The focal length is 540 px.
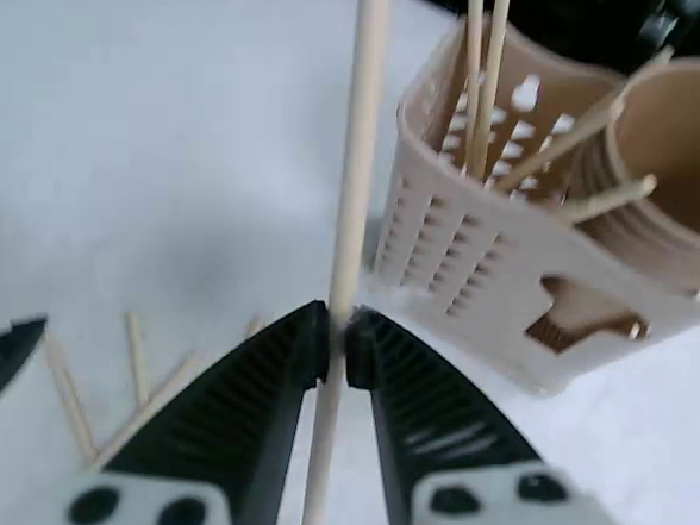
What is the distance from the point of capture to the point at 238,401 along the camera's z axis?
99 mm

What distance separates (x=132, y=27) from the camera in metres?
0.46

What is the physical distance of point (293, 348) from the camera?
116 millimetres

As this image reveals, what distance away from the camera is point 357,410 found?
0.32 meters

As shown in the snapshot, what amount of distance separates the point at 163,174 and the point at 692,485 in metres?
0.39

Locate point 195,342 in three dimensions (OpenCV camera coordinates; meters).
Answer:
(-0.094, 0.049, 0.333)

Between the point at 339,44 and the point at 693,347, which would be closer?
the point at 693,347

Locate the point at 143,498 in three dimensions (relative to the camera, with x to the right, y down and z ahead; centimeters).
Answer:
(-2.8, 3.2, 7.4)

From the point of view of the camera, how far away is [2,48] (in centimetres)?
43.6

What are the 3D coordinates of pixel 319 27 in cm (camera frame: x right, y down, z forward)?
(-2.6, -20.4, 46.5)

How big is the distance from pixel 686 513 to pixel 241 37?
0.46 metres

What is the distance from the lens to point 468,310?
30.0 cm

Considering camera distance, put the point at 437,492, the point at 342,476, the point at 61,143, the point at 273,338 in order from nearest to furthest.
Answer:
the point at 437,492, the point at 273,338, the point at 342,476, the point at 61,143

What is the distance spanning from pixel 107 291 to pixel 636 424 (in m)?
0.33

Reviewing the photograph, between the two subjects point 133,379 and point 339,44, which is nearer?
point 133,379

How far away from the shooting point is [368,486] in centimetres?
30.4

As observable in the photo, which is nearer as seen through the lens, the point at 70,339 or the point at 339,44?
the point at 70,339

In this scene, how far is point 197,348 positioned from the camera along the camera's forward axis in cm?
33.1

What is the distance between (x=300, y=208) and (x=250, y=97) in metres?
0.12

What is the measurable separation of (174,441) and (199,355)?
25.0 centimetres

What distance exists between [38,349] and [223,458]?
293 mm

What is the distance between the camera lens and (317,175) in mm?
400

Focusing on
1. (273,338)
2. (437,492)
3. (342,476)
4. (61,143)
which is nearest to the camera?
(437,492)
